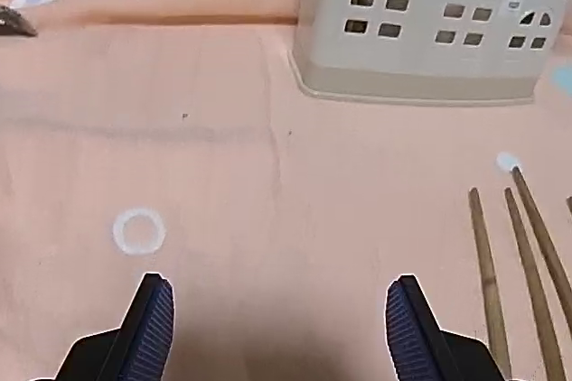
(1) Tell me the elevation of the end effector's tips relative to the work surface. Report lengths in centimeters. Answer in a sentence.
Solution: I'd estimate 9.0 cm.
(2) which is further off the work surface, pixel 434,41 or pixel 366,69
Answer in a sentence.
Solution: It's pixel 434,41.
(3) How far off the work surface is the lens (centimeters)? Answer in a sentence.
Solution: The camera is at 19.9 cm.
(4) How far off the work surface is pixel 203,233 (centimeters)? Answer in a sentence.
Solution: It's 0.0 cm up.
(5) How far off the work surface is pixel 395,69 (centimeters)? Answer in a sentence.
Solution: It's 2.3 cm up.
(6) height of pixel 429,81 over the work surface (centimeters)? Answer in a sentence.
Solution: It's 1.7 cm up.
